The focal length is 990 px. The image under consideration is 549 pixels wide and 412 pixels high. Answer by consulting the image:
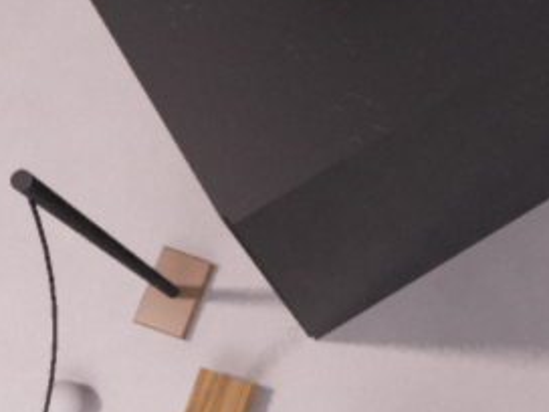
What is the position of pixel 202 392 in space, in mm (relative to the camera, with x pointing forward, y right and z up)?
(907, -65, -171)

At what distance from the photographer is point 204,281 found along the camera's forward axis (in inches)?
37.90

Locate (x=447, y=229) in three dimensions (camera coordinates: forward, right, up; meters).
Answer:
(0.800, 0.141, -0.019)

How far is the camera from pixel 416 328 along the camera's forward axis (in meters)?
0.939

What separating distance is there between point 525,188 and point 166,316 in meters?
0.361

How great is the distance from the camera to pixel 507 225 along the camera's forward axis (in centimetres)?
95.4

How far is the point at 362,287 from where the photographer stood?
2.717 feet

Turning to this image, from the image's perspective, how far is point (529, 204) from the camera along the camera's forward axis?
3.019 ft

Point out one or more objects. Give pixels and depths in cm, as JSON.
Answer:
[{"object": "ball", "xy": [65, 402], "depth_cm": 92.2}, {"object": "block", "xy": [218, 402], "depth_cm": 90.3}]

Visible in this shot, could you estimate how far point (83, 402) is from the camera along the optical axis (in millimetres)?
933

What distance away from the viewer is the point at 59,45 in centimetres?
105.7

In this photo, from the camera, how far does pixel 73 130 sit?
1032mm
